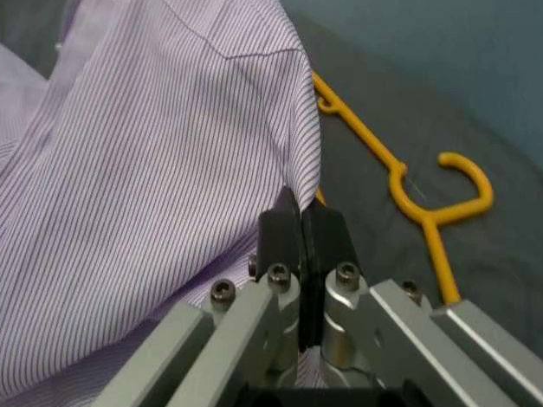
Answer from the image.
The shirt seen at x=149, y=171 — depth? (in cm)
Seen from the camera, the shirt seen at x=149, y=171 lies at a depth of 18.1 centimetres.
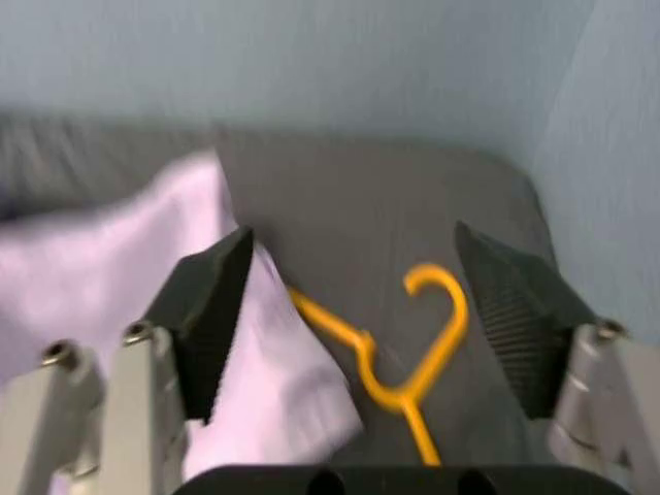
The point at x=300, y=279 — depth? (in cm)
Seen from the camera, the point at x=300, y=279 lies at a depth of 36.4 centimetres.
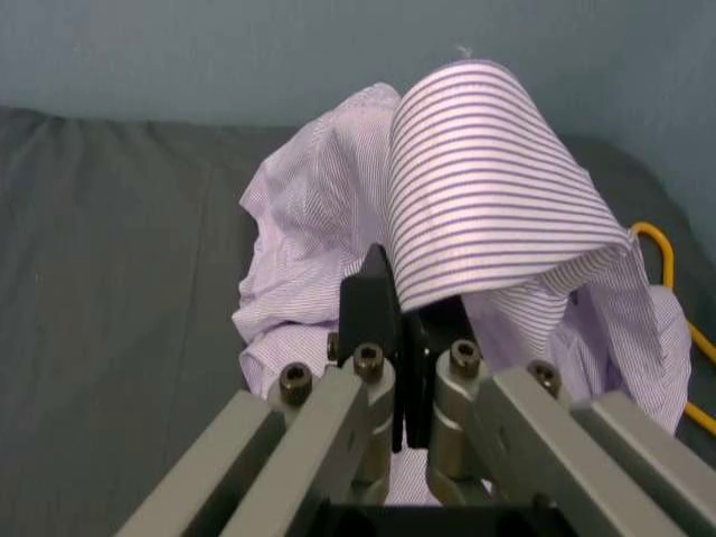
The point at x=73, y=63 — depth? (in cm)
Seen from the camera, the point at x=73, y=63 lies at a depth of 46.9 centimetres.
